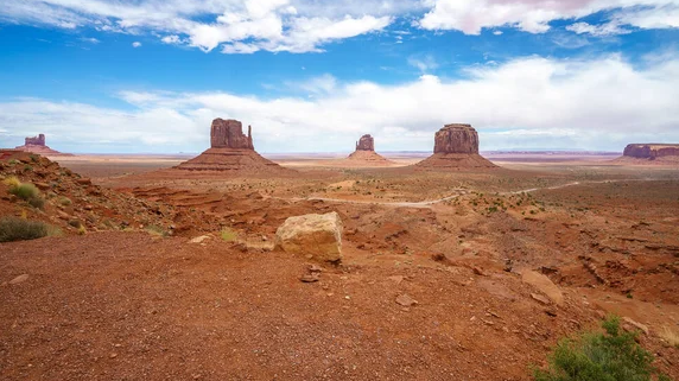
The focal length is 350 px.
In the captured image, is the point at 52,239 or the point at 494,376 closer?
the point at 494,376

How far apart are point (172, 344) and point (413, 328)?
376 cm

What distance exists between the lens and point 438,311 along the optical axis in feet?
21.5

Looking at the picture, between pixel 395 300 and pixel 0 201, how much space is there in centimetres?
1318

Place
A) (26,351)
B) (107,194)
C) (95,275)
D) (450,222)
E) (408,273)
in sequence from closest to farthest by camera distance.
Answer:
(26,351), (95,275), (408,273), (107,194), (450,222)

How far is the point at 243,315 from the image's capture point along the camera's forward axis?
19.2 ft

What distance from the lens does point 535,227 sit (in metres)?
25.1

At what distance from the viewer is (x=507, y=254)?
65.9 feet

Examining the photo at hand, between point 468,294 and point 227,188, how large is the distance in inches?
1711

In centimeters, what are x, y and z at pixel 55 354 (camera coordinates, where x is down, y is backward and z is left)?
(214, -455, 371)

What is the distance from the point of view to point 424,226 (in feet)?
82.7

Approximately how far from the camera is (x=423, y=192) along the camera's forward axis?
4246 centimetres

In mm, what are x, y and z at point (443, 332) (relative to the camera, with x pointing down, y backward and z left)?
(2422, -5863, -1765)

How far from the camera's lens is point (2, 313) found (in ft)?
17.5

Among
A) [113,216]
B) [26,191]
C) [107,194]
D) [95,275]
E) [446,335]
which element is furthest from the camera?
[107,194]

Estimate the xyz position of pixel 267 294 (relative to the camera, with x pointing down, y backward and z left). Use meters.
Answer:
(2.00, -6.63, 1.37)

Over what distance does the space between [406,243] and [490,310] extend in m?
15.0

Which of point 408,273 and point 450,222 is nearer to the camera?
point 408,273

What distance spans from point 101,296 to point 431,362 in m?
5.67

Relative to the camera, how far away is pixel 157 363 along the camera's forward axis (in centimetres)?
450

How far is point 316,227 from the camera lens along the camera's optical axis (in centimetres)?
896

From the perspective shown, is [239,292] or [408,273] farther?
[408,273]

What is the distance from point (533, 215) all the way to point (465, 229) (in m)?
7.68
